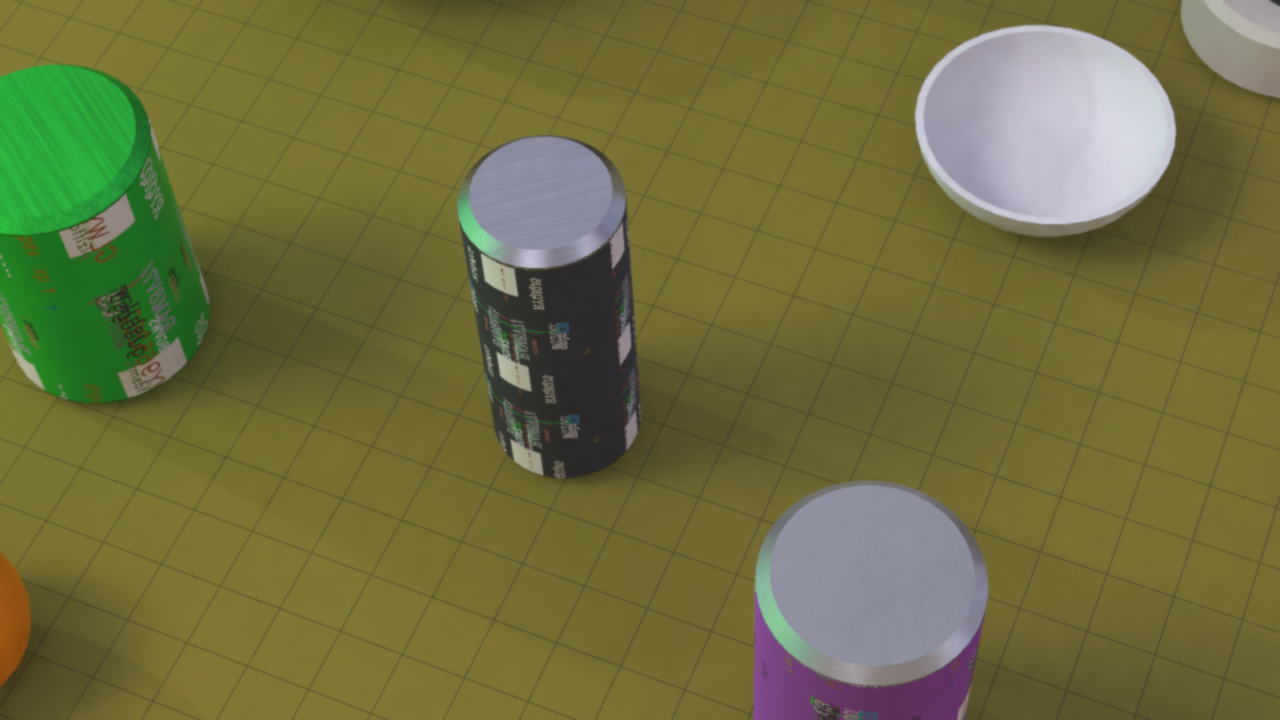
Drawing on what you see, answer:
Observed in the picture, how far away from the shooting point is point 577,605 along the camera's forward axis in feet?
2.524

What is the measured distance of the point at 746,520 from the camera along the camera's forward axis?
78.5 centimetres

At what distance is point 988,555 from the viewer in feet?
2.540

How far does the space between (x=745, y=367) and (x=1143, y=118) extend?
0.184 meters

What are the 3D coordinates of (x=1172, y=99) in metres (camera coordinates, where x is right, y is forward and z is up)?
(0.210, 0.885, 0.103)

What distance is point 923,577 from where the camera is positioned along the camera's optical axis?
0.633m

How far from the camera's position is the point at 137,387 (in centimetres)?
81.5

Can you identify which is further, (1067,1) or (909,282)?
(1067,1)

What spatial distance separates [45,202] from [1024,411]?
1.142 feet

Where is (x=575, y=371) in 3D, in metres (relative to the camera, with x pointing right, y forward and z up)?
(-0.021, 0.738, -0.004)

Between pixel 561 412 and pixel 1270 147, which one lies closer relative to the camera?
pixel 561 412

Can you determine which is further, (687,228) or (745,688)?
(687,228)

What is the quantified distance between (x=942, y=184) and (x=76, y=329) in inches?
12.48

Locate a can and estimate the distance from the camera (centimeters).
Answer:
[91,240], 74.5 centimeters

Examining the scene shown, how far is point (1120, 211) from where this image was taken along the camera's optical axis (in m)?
0.819

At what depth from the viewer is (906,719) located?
25.22 inches

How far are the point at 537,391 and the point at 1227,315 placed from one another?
10.41 inches

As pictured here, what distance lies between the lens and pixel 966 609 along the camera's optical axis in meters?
0.627
